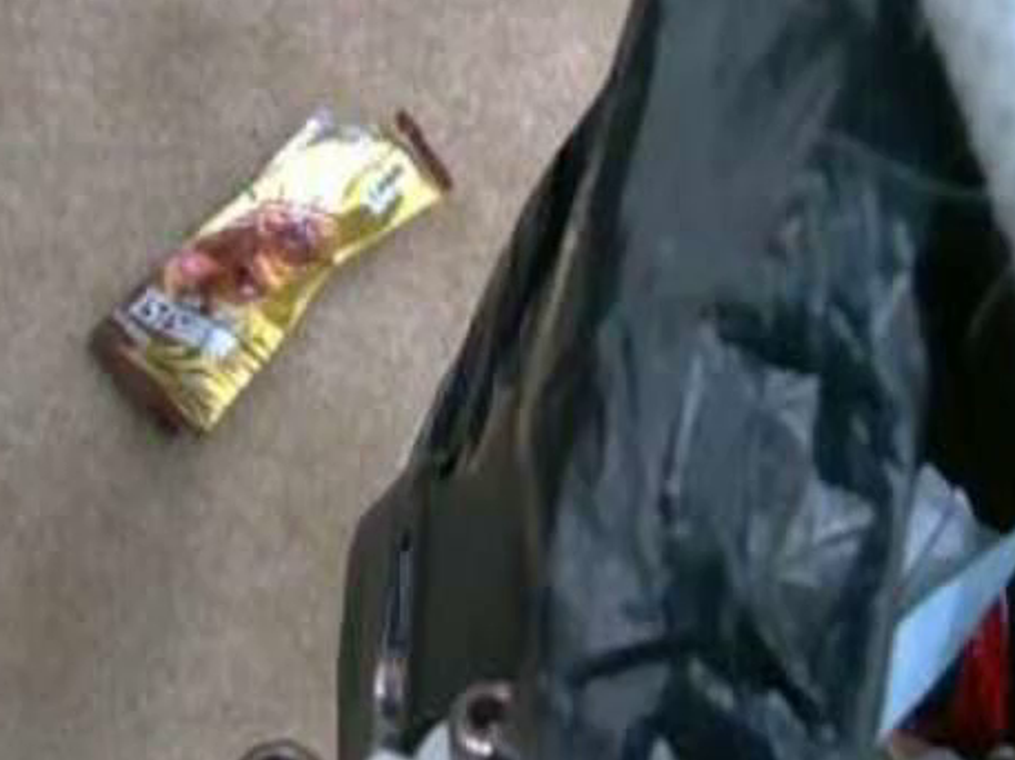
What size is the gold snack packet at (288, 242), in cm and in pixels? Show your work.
Physical size ≈ 19.4 cm
Edge pixels: (134, 397), (410, 121)
Size in the image = sqrt((410 - 134)^2 + (397 - 121)^2) = 390 px
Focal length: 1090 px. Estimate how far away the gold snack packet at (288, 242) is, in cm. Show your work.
Depth = focal length * physical size / size in the image = 1090 * 19.4 / 390 = 54.2 cm
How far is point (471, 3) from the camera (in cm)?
70.9
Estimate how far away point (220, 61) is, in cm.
62.0
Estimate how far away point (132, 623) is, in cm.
51.5
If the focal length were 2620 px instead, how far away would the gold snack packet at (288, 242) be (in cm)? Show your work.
Depth = focal length * physical size / size in the image = 2620 * 19.4 / 390 = 130.3 cm
